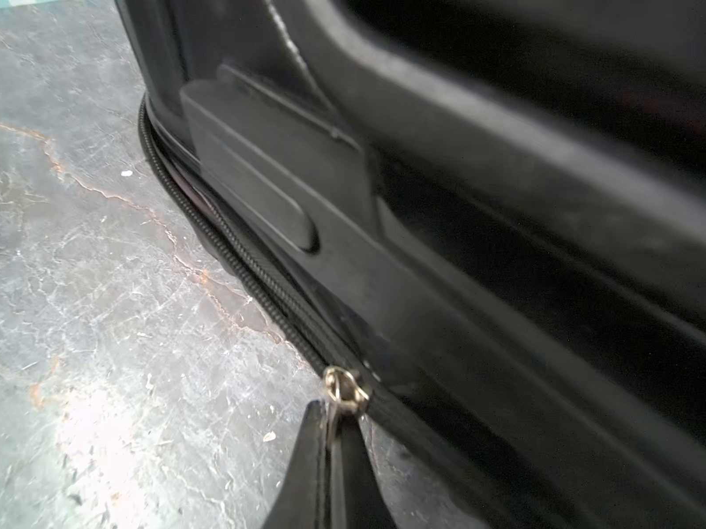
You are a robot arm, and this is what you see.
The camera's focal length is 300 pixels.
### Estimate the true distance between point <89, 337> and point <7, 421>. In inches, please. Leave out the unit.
1.9

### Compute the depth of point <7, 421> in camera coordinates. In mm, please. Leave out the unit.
143

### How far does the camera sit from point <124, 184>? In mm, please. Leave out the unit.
230

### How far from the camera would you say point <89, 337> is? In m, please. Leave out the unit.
0.170

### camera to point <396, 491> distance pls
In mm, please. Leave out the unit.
163

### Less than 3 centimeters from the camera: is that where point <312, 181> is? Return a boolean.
false

